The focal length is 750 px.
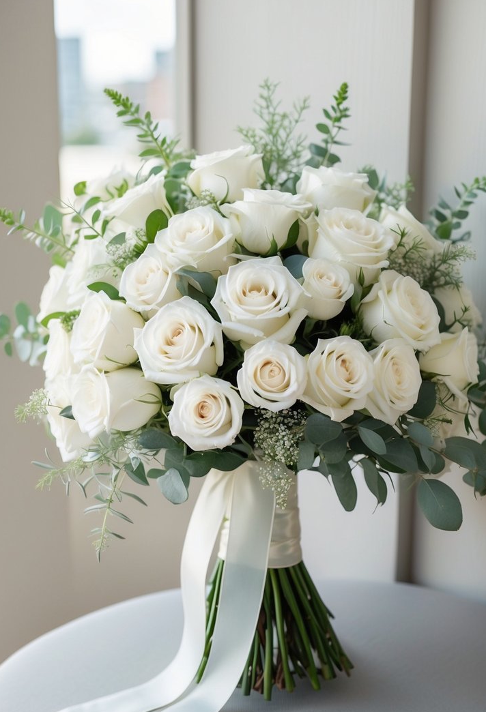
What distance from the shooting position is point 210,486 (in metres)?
0.93

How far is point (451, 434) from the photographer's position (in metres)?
0.90

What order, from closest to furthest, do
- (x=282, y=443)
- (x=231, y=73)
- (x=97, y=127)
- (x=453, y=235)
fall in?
(x=282, y=443), (x=453, y=235), (x=231, y=73), (x=97, y=127)

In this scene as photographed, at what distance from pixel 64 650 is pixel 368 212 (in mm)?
726

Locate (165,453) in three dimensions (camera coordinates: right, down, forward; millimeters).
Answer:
(-83, 105, 813)

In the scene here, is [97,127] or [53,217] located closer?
[53,217]

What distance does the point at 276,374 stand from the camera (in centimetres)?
72

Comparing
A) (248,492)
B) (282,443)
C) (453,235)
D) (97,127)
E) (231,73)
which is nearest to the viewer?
(282,443)

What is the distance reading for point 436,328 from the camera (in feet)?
2.63

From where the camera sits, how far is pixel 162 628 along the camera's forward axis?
1.12m

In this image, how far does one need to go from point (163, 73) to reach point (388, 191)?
2275 millimetres

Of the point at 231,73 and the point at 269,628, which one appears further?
the point at 231,73

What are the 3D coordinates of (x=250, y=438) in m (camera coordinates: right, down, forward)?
(0.01, 0.09, 0.84)

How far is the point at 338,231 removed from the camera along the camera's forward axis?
0.79 m

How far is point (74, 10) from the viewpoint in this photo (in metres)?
2.35

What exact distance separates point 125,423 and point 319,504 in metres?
0.68

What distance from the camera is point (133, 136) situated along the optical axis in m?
2.99

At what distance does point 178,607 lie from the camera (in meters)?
1.18

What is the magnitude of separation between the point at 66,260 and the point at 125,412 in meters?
0.35

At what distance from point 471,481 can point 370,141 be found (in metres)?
0.60

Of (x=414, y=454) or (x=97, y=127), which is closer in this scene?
(x=414, y=454)

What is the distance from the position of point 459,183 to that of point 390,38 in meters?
0.25

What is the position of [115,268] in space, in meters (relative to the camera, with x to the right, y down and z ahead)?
(-0.14, -0.10, 0.86)
